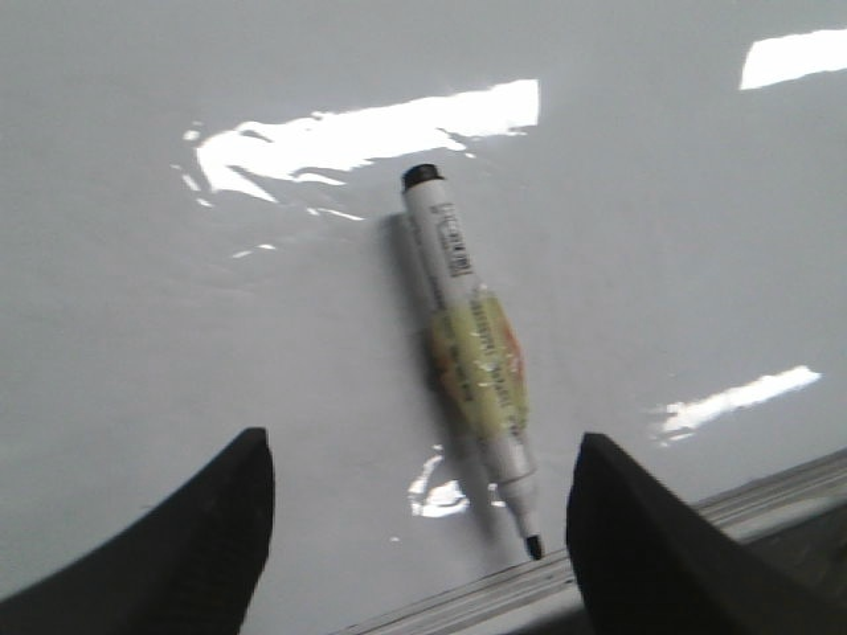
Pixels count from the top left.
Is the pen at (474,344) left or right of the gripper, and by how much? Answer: Right 1.7cm
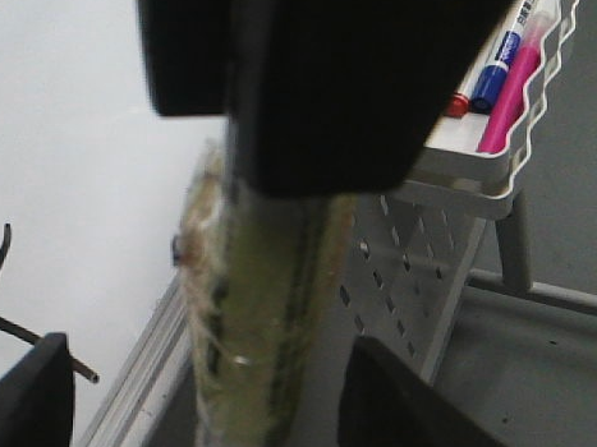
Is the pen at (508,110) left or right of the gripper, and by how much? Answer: Right 19.9cm
